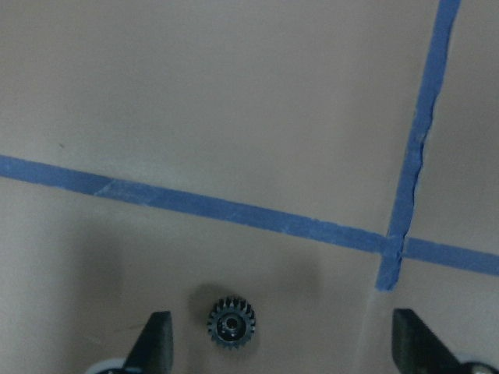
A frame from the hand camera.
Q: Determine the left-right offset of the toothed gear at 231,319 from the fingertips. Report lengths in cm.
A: The side offset from the fingertips to the toothed gear at 231,319 works out to 2.2 centimetres left.
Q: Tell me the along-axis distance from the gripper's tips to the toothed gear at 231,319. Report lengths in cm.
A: The toothed gear at 231,319 lies ahead of the gripper tips, along the gripper axis, by 0.8 centimetres.
